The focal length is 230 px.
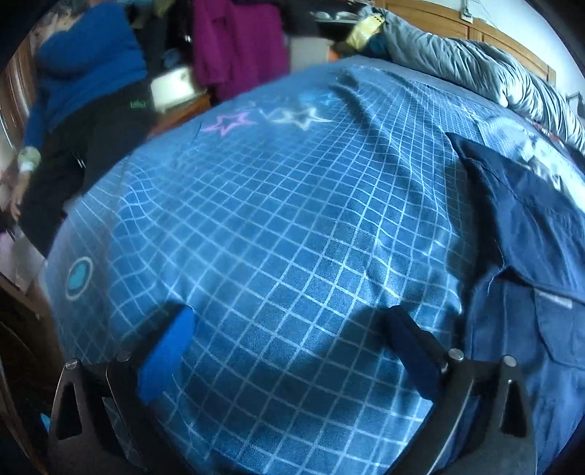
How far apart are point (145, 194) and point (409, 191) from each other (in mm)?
224

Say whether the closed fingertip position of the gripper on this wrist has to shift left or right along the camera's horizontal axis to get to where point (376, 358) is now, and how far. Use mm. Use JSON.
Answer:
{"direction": "right", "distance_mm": 41}

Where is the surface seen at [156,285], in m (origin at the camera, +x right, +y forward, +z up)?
(-0.081, 0.118, -0.025)

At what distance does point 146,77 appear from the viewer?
446 mm

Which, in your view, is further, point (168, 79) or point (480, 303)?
point (168, 79)

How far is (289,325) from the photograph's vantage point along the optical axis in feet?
0.337

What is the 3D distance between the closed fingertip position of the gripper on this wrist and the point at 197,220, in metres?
0.083

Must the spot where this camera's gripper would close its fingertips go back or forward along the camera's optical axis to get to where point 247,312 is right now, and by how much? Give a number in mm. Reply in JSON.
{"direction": "back", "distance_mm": 23}

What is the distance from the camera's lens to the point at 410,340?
78 mm

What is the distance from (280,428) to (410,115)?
35.8 centimetres

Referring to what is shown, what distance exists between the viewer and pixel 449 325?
96 mm

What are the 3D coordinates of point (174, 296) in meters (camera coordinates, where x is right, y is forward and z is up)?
(-0.066, 0.114, -0.030)

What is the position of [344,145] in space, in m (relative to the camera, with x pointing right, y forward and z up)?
(0.051, 0.198, 0.094)

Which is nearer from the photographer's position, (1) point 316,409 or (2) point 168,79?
(1) point 316,409

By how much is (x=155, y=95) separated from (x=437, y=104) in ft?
2.635

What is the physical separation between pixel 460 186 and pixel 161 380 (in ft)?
0.839

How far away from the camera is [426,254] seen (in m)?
0.124

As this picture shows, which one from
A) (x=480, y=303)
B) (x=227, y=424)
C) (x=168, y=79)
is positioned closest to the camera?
(x=227, y=424)

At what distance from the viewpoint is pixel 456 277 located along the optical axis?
0.112 meters

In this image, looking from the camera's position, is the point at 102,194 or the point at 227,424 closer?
the point at 227,424

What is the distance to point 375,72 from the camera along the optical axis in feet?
1.556

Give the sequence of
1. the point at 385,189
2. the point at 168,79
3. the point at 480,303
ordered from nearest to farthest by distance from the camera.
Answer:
the point at 480,303 → the point at 385,189 → the point at 168,79

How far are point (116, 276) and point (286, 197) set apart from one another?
13.2 centimetres

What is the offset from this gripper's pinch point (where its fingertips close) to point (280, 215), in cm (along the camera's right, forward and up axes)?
(-0.6, 1.4, 5.3)

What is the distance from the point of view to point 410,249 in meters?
0.126

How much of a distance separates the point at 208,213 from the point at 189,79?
73.6 cm

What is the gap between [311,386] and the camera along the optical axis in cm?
8.5
